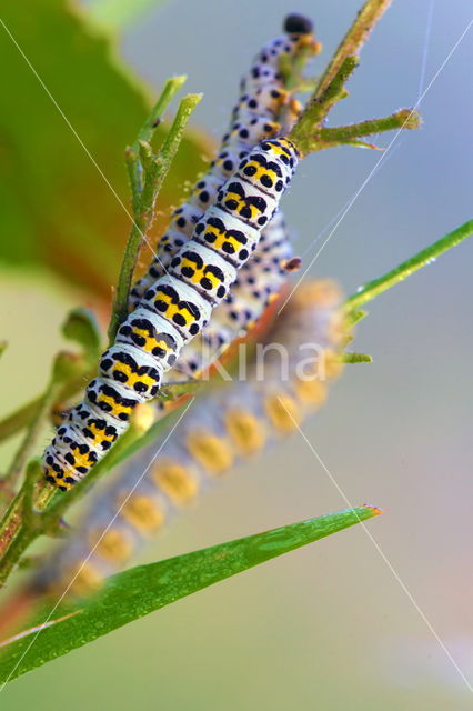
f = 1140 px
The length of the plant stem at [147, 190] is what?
About 30mm.
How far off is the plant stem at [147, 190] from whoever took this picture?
About 127mm.
